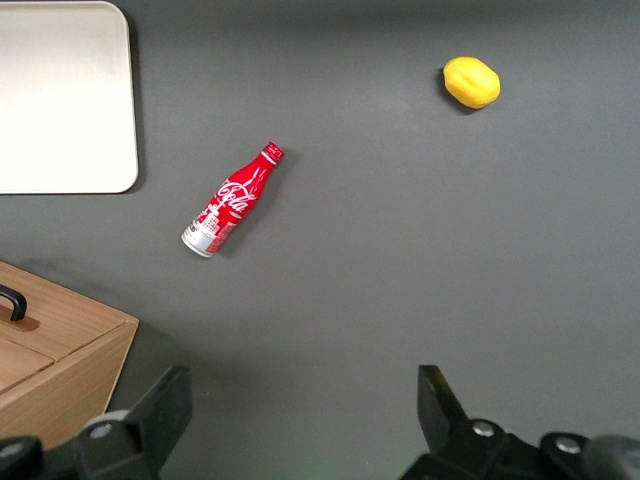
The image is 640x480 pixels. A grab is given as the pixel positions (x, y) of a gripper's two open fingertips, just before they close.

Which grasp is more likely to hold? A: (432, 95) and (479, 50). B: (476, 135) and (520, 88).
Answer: A

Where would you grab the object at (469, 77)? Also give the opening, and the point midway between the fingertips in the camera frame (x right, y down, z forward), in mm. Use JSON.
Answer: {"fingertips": [[446, 108], [488, 59]], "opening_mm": 89, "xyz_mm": [201, -221, 540]}

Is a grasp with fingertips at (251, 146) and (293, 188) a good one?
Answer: No

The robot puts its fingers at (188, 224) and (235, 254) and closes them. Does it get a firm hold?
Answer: No

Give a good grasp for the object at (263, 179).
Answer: [[218, 182], [256, 215]]

